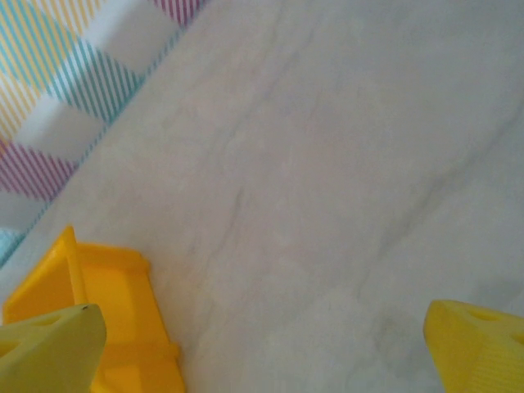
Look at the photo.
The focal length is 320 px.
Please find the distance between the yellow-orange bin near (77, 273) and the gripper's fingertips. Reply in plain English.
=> About 21.2 centimeters straight-line.
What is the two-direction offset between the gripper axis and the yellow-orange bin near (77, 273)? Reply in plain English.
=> The gripper should go 14.3 centimeters to the left and 9.0 centimeters down.
